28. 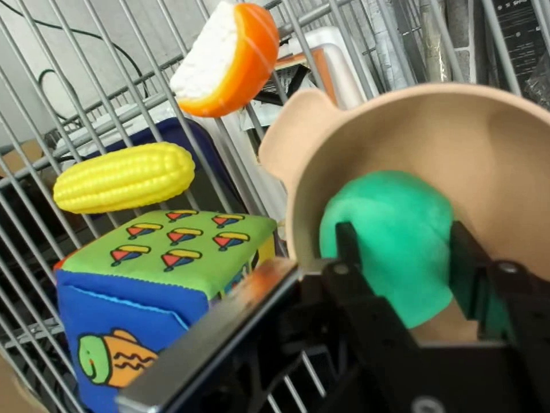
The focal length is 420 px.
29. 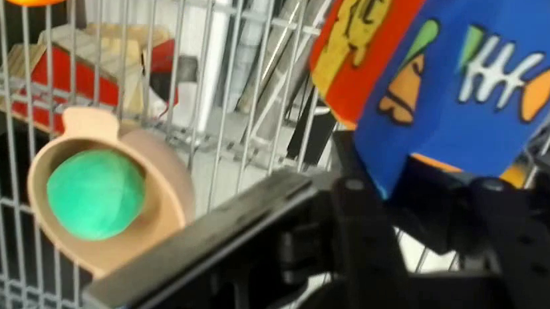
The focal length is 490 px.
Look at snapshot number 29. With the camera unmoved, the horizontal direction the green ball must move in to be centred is right.
